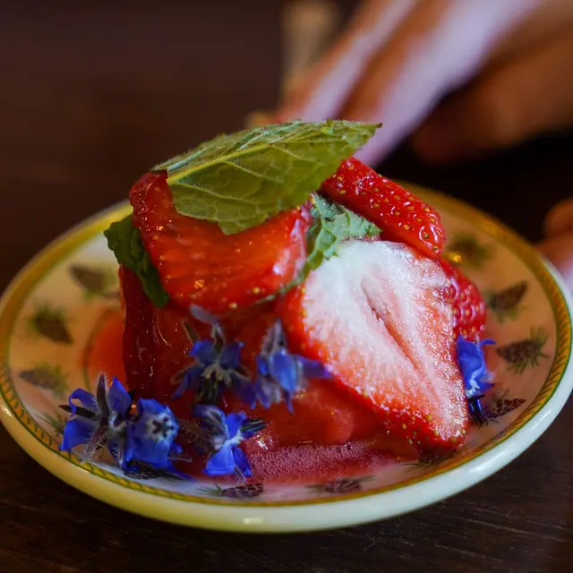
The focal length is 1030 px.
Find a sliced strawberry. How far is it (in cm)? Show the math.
Location: (384, 339)
Endpoints: (330, 259), (456, 445)
Size in the image = sqrt((456 - 330)^2 + (445 - 259)^2) = 225 px
Actual size ≈ 4.1 cm
Distance = focal length * actual size / size in the image = 1030 * 4.1 / 225 = 18.8 cm
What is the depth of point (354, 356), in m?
0.18
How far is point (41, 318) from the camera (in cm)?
22.9
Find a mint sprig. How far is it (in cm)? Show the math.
Location: (260, 170)
Endpoints: (174, 199), (378, 125)
Size in the image = sqrt((378 - 174)^2 + (199 - 125)^2) = 217 px
Actual size ≈ 4.0 cm
Distance = focal length * actual size / size in the image = 1030 * 4.0 / 217 = 19.0 cm
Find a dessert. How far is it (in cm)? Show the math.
Location: (284, 318)
Endpoints: (72, 393), (474, 286)
Size in the image = sqrt((474 - 72)^2 + (393 - 286)^2) = 416 px
Actual size ≈ 7.6 cm
Distance = focal length * actual size / size in the image = 1030 * 7.6 / 416 = 18.8 cm
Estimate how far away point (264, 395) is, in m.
0.17
